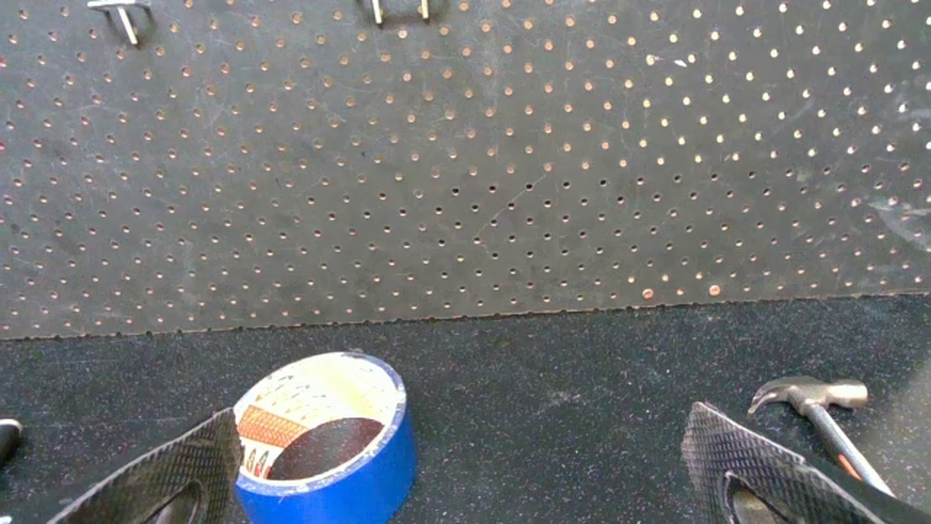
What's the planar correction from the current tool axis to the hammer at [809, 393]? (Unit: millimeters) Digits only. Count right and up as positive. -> [191, -114]
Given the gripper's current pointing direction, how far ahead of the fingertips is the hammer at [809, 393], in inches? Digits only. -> 5.1
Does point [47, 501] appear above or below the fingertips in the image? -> Below
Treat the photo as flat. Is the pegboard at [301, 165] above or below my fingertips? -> Above
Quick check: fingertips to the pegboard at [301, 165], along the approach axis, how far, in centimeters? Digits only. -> 24.6
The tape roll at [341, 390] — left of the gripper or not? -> Yes
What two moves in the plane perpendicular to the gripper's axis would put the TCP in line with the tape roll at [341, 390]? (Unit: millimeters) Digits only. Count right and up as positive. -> [-74, -122]
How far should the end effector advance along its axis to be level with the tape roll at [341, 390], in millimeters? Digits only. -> 137
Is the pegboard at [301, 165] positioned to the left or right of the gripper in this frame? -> left
